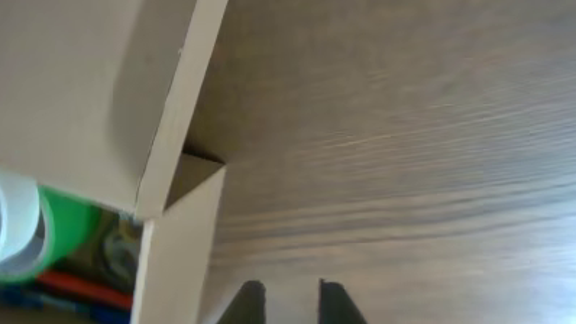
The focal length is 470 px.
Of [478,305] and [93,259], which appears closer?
[478,305]

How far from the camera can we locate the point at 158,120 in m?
0.213

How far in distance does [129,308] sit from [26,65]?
0.617 ft

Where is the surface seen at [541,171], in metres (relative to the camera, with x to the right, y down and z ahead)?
(0.146, 0.005, 0.268)

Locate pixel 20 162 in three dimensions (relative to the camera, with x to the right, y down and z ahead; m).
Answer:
(-0.124, 0.000, 0.220)

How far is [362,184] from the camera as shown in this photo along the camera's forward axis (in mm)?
293

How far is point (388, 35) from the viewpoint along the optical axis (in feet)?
0.875

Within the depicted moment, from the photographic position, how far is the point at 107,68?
8.33 inches

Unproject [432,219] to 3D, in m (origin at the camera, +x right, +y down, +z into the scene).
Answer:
(0.088, 0.035, 0.289)

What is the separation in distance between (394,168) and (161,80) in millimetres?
149

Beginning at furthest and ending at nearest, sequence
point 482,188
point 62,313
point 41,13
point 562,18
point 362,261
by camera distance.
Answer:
point 62,313 > point 362,261 > point 482,188 > point 562,18 > point 41,13

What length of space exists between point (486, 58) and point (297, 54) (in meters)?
0.109

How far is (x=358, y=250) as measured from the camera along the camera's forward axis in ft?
1.001

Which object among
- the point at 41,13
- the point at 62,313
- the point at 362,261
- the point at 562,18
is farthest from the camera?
the point at 62,313

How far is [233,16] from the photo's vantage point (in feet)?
0.930

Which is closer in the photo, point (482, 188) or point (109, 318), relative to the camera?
point (482, 188)

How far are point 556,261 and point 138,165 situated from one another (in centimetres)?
24.3

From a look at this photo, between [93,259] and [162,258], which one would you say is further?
[93,259]

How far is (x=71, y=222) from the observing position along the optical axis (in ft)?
0.985

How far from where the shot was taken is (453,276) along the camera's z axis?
0.296 m

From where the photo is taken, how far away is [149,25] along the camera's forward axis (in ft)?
0.696

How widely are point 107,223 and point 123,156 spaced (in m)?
0.136

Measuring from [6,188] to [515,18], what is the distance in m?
0.284
